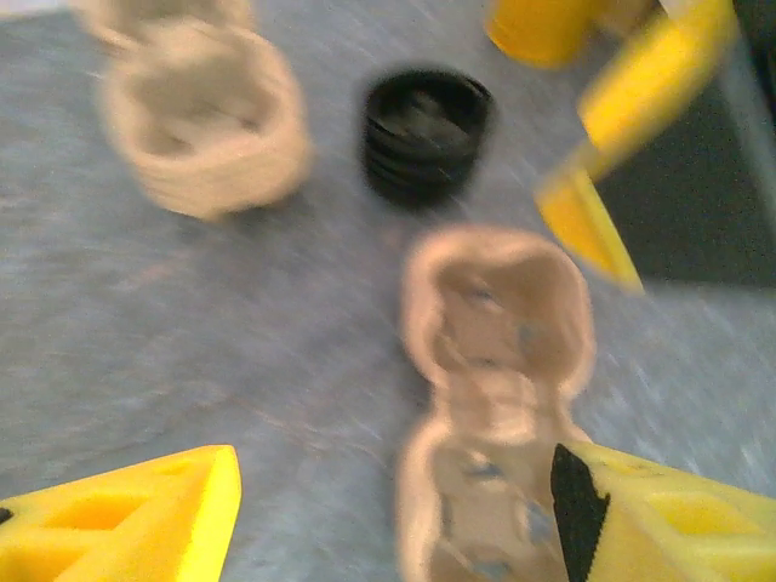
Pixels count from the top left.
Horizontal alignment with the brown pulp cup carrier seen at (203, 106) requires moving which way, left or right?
Going by the photo, left.
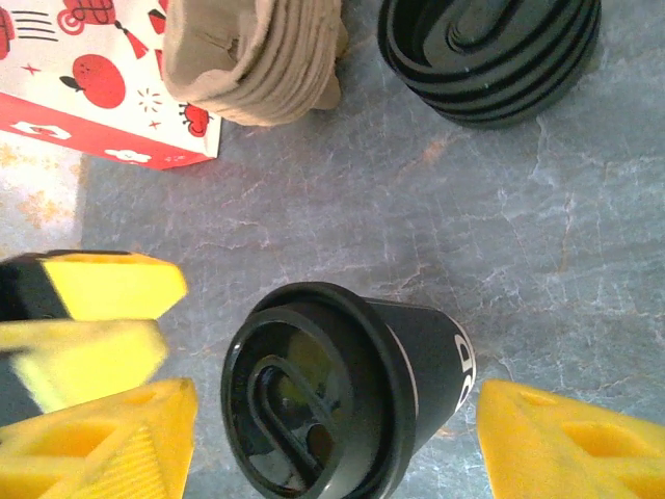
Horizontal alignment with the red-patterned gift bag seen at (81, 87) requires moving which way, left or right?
Going by the photo, left.
